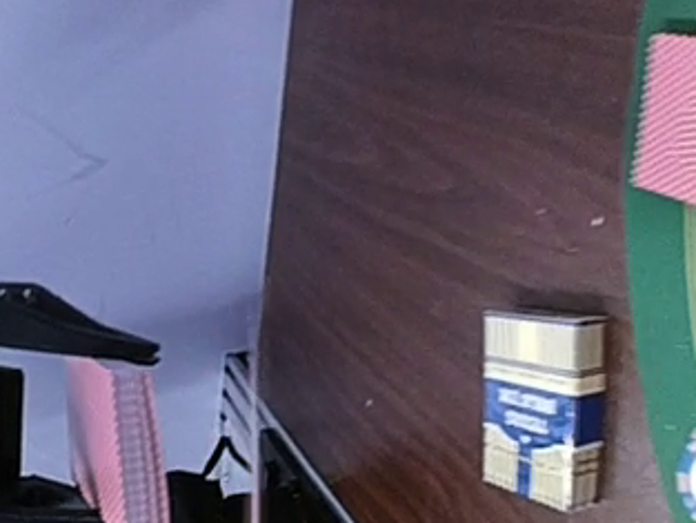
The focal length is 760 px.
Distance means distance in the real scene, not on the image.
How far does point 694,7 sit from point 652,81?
3.6 centimetres

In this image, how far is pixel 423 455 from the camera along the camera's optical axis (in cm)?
47.4

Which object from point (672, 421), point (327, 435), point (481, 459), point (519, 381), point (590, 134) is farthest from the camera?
point (327, 435)

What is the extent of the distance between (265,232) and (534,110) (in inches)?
16.46

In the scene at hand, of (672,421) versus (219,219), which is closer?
(672,421)

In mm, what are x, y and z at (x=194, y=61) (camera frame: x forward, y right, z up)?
(646, -134, 178)

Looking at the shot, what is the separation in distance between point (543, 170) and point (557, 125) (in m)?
0.024

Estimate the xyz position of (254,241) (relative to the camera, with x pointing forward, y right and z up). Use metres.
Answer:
(0.746, -0.093, 0.020)

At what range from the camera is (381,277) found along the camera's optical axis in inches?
20.15

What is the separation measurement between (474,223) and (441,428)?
128 millimetres

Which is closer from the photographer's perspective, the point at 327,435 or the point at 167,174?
the point at 327,435

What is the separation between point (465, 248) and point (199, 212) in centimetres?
35.1

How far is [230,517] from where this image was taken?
1.856ft

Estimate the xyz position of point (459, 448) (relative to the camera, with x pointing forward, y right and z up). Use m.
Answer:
(0.441, 0.068, -0.111)

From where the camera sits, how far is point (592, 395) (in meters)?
0.334

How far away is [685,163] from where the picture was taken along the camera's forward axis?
0.278m

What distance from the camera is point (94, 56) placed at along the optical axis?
60.8 cm

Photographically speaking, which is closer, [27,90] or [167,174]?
[27,90]

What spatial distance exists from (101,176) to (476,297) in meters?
0.388

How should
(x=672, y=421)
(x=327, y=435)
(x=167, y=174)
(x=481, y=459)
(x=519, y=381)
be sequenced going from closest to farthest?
(x=672, y=421) < (x=519, y=381) < (x=481, y=459) < (x=327, y=435) < (x=167, y=174)

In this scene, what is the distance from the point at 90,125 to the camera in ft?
2.069

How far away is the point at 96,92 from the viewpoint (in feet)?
2.040

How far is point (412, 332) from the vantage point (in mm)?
482
